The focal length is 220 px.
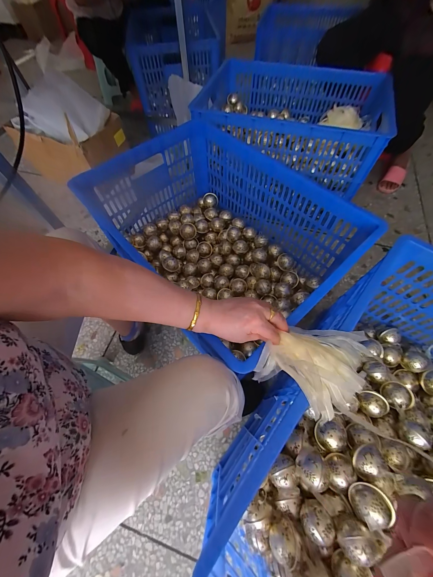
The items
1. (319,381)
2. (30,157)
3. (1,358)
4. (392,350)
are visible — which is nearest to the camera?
(1,358)

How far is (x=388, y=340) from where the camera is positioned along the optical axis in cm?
61.7

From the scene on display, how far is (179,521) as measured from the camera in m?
0.564

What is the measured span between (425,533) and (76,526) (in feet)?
1.085

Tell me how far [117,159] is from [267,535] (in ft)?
3.077

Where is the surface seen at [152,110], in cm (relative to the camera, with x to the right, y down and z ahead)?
(-42.2, -118.0, 144.3)

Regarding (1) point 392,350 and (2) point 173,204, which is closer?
(1) point 392,350

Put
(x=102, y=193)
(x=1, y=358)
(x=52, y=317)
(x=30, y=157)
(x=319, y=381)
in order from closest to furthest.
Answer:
(x=1, y=358)
(x=52, y=317)
(x=319, y=381)
(x=102, y=193)
(x=30, y=157)

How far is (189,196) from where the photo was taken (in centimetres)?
109.5

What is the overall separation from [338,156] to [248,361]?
2.523 feet

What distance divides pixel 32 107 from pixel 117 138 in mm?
427

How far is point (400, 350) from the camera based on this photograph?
61.7 cm

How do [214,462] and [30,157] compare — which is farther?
[30,157]

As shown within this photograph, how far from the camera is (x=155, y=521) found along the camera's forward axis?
564 mm

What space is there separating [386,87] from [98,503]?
1.411m

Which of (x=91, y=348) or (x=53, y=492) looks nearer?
(x=53, y=492)

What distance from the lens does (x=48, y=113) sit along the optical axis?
104.9 cm

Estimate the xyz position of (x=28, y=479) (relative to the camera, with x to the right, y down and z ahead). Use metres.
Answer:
(-0.144, 0.146, 0.167)

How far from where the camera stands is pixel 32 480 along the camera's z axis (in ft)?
0.552

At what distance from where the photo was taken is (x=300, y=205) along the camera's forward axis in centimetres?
60.4

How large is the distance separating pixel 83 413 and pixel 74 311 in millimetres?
131

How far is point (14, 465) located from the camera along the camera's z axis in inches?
6.46

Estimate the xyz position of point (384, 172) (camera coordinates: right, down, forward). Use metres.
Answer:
(0.824, -0.568, 1.067)
